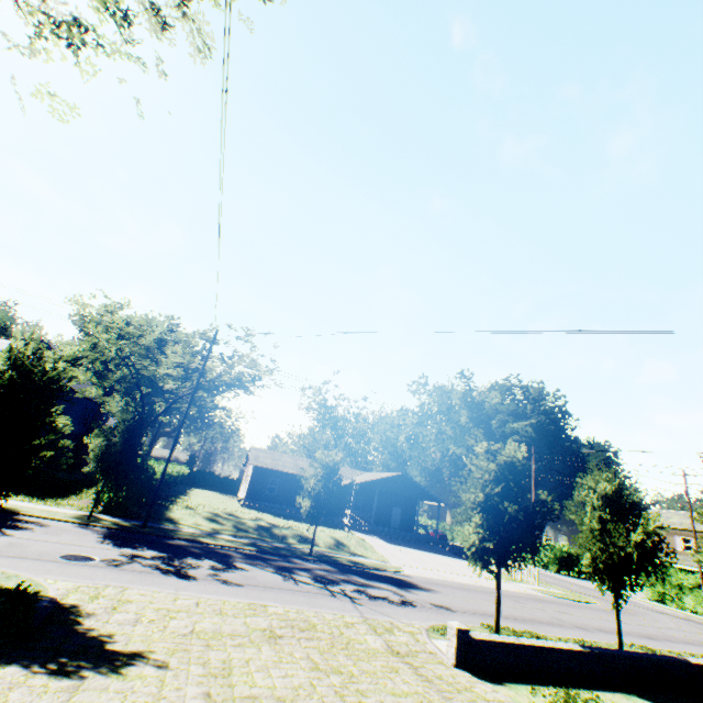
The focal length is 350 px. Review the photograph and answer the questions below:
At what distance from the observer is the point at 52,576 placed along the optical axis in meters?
10.0

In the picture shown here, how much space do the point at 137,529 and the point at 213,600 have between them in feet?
33.8

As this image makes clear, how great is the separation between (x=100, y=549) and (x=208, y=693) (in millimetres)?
11053

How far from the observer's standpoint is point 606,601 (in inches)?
1108

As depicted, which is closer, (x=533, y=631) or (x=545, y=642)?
(x=545, y=642)

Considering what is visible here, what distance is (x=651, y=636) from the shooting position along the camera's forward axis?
18.6 m

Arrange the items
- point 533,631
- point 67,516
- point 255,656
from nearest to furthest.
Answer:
point 255,656 < point 533,631 < point 67,516

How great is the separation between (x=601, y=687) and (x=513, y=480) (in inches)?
237

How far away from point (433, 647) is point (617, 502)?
11196mm

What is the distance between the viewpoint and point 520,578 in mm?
30047

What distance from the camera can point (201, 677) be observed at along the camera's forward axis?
20.4 ft

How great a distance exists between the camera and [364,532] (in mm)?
37656

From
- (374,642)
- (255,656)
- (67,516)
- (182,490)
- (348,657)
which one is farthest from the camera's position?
(182,490)

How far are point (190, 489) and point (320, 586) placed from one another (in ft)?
124

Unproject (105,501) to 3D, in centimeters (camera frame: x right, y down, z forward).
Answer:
(-1486, 908, 2128)

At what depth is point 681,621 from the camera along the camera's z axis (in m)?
25.9

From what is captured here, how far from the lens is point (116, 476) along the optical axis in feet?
62.5

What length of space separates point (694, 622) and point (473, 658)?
31172mm

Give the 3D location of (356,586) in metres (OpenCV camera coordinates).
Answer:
(0.23, 10.81, 16.20)

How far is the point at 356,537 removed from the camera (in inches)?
1188

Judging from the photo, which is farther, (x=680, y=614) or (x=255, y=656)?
(x=680, y=614)

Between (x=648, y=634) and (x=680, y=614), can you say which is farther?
(x=680, y=614)

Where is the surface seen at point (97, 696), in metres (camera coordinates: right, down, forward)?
(-3.65, 4.96, 5.04)
